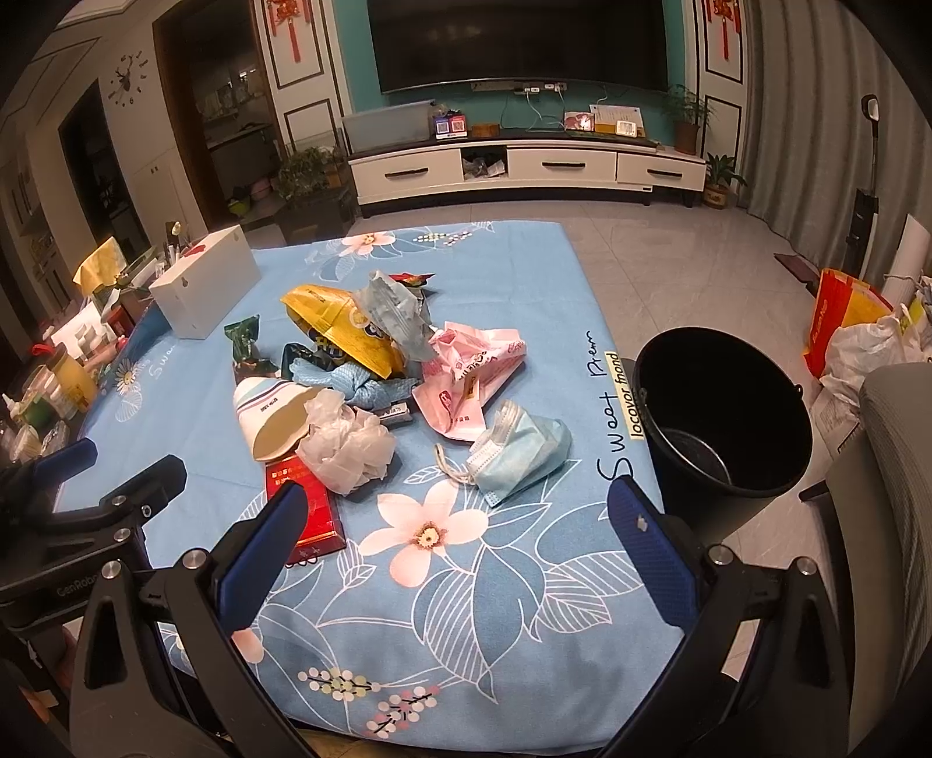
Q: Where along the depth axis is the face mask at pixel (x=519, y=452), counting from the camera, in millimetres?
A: Approx. 248 mm
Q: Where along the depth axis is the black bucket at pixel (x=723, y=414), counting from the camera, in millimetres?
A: Approx. 382 mm
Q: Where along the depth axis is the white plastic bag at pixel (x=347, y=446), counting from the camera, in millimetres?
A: Approx. 240 mm
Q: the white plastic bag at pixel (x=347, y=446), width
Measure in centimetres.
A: Approx. 7.9 cm
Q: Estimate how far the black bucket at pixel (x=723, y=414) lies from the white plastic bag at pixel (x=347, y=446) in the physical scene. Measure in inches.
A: Approx. 17.7 in
